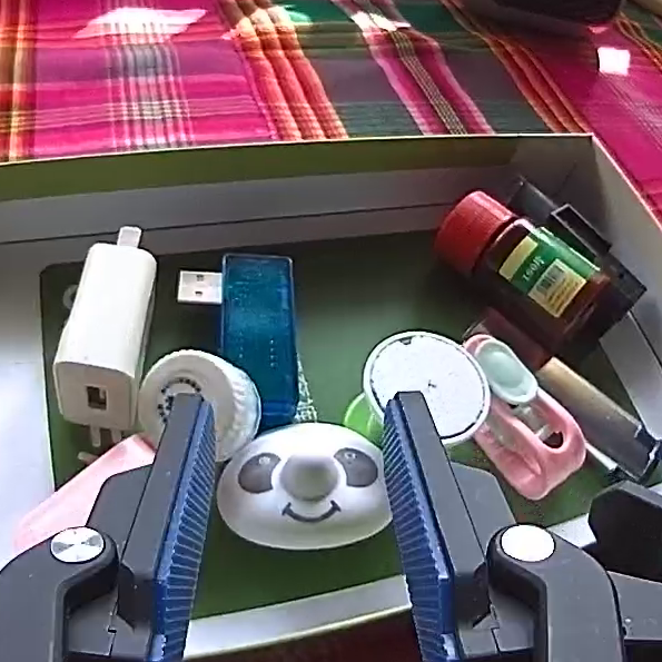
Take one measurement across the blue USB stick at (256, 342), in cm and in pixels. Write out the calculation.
Actual size ≈ 2.2 cm
Endpoints: (219, 345), (296, 340)
Size in the image = √((296 − 219)² + (345 − 340)²) = 77 px
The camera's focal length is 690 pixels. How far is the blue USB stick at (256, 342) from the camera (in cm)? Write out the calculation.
Depth = focal length × actual size / size in the image = 690 × 2.2 / 77 = 19.7 cm
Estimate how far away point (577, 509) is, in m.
0.186
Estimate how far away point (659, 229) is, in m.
0.229
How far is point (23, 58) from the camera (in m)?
0.291
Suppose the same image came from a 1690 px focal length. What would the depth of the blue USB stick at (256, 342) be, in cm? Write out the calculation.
Depth = focal length × actual size / size in the image = 1690 × 2.2 / 77 = 48.3 cm
